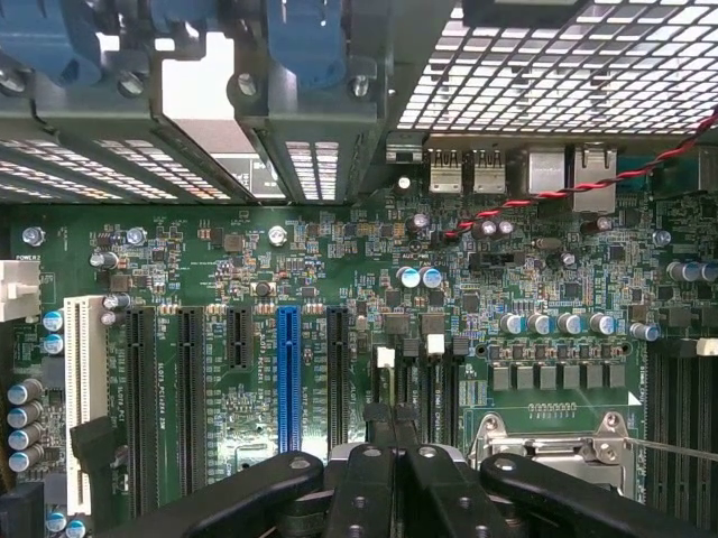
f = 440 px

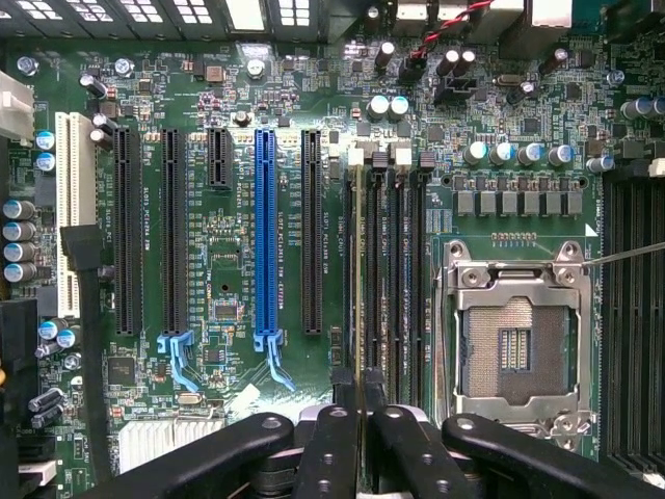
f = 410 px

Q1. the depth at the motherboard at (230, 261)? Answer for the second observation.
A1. approx. 7.3 in

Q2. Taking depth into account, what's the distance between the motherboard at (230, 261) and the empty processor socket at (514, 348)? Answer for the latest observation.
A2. approx. 5.5 in

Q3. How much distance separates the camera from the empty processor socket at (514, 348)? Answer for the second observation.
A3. approx. 7.5 in

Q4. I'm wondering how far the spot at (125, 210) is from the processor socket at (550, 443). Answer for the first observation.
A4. approx. 8.1 in

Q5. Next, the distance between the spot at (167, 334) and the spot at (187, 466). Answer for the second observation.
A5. approx. 4.1 in

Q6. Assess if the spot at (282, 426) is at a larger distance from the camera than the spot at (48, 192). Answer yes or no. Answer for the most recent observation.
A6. no

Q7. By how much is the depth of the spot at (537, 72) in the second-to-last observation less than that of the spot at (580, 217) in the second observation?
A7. 3.4 in

